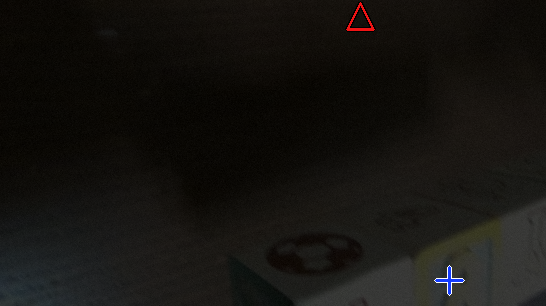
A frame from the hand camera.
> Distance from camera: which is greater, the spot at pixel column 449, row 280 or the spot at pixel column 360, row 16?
the spot at pixel column 360, row 16
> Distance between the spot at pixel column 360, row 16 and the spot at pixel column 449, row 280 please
10.2 cm
